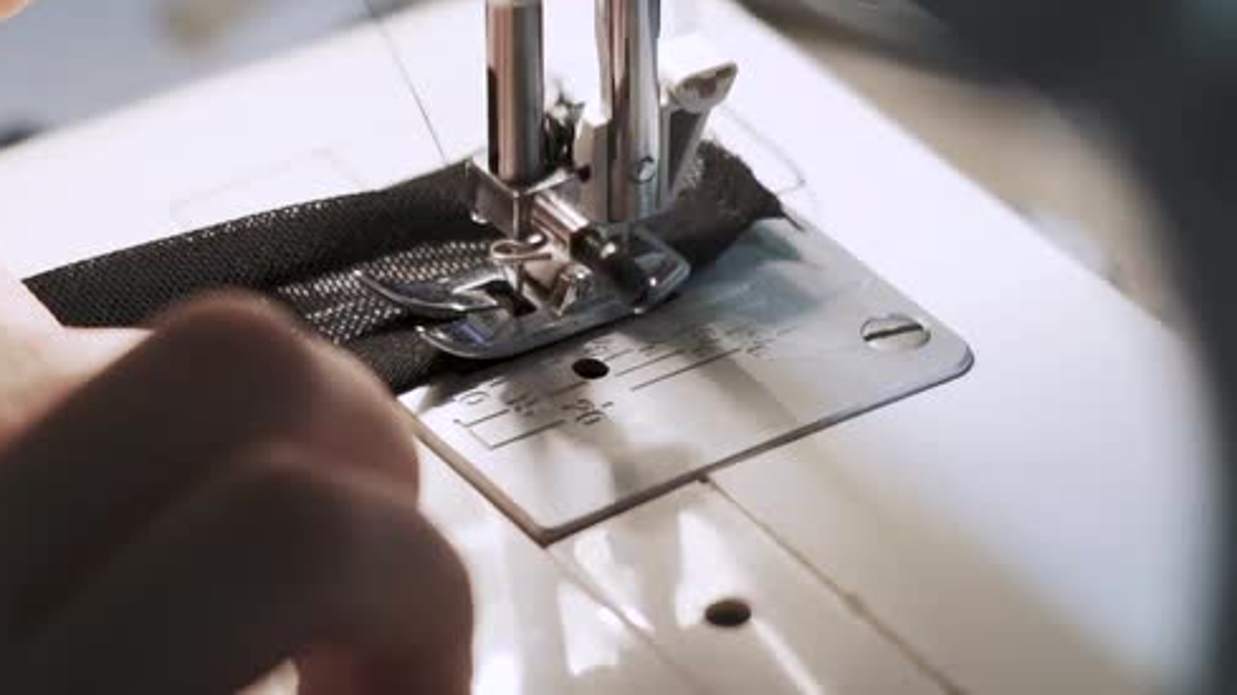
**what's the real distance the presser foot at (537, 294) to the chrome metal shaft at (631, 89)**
2.8 cm

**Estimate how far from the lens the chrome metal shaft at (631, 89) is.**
35.0 cm

